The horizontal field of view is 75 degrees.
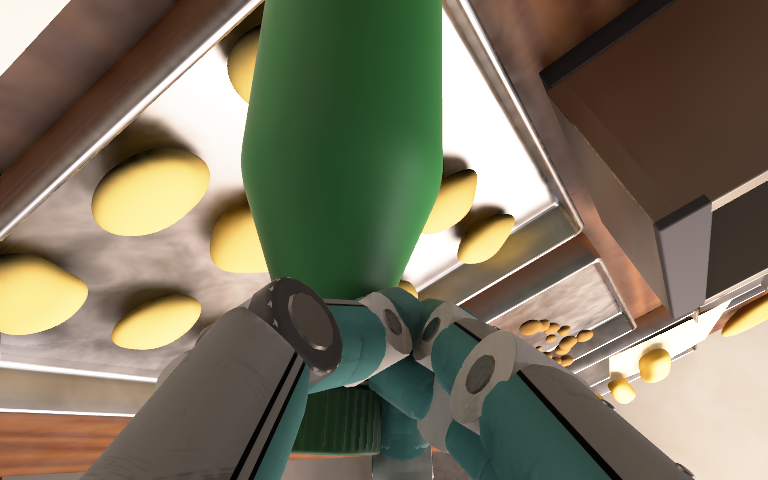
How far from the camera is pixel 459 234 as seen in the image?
24.62 inches

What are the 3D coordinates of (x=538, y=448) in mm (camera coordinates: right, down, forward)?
(19, 25, 61)

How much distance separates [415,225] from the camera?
0.15 m

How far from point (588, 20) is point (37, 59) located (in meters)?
0.40

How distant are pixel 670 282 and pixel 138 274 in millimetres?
502

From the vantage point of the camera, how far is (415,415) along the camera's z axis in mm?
127

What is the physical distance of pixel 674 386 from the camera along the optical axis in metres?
2.96

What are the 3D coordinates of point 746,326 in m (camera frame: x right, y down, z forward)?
(1.255, 0.300, 1.735)

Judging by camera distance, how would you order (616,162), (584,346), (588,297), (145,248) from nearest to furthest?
(616,162) < (145,248) < (588,297) < (584,346)

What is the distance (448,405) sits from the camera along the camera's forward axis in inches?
4.68

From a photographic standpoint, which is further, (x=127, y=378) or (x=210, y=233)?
(x=127, y=378)

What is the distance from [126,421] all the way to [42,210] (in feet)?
1.58

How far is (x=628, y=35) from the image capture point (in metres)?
0.42

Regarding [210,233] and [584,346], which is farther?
[584,346]

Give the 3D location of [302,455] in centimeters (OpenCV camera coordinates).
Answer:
(-20.7, 54.7, 127.1)

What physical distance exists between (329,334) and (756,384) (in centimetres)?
348.3

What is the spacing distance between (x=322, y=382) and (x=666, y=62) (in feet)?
1.37

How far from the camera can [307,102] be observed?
13.8 cm

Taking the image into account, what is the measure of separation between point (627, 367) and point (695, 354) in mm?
1760

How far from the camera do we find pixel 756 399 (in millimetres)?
2752

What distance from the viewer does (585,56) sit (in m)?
0.43

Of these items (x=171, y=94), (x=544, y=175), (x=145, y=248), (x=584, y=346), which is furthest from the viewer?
(x=584, y=346)

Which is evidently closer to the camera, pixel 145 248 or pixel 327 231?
pixel 327 231
